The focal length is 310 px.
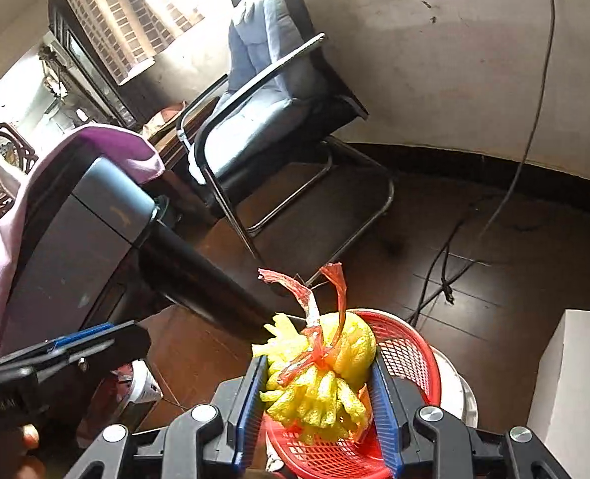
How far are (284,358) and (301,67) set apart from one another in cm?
68.9

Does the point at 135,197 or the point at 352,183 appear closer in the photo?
the point at 135,197

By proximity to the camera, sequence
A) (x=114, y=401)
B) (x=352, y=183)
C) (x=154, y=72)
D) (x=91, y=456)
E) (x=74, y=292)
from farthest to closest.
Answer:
(x=154, y=72) > (x=352, y=183) > (x=114, y=401) > (x=74, y=292) > (x=91, y=456)

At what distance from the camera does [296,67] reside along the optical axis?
2.062ft

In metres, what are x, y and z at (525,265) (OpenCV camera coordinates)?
(0.593, 0.049, 0.626)

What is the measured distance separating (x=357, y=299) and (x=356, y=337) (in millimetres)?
791

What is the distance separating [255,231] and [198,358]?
583 mm

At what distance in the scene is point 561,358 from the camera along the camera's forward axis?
11.11 inches

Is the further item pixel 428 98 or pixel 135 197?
pixel 428 98

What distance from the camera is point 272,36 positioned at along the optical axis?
606mm

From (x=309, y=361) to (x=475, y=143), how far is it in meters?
0.91

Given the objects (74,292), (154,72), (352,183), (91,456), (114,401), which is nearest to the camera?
(91,456)

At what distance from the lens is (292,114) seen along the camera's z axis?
68.7 cm

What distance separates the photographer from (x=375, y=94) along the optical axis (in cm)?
88.5

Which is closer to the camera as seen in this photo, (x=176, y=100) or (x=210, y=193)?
(x=210, y=193)

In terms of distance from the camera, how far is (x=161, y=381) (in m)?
1.11

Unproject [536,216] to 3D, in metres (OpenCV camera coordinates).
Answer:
(0.680, -0.091, 0.675)

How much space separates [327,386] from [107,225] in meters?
0.24

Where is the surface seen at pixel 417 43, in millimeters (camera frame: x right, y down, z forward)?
(301, -529, 640)

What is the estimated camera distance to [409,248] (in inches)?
34.15

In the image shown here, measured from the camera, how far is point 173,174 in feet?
4.66

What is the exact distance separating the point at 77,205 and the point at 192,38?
4.356 feet

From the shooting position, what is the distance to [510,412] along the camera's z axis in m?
0.46
